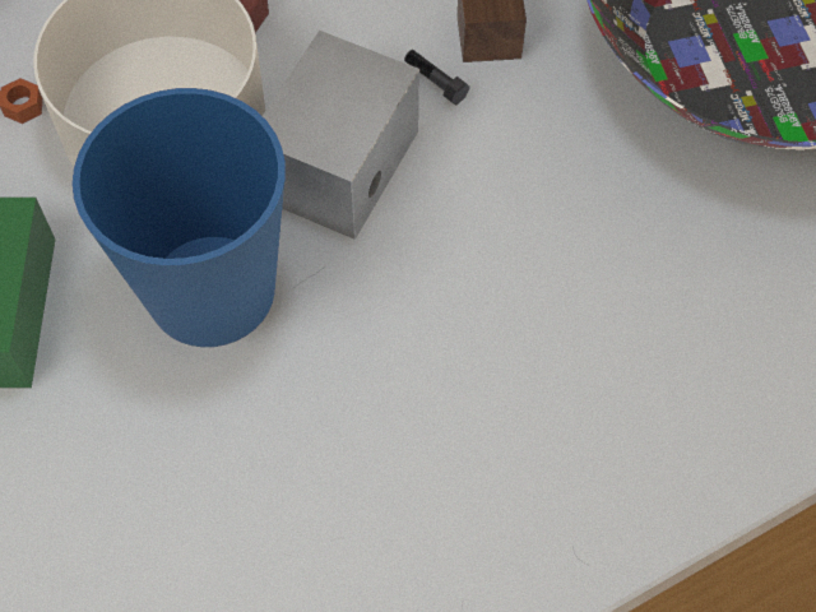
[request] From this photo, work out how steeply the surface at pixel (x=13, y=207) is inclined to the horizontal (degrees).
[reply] 0°
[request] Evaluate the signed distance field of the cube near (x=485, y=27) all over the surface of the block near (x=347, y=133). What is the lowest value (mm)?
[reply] 51 mm
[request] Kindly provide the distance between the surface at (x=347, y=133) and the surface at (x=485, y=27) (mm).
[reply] 110 mm
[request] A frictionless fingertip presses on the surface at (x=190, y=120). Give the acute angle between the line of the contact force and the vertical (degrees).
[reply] 82°
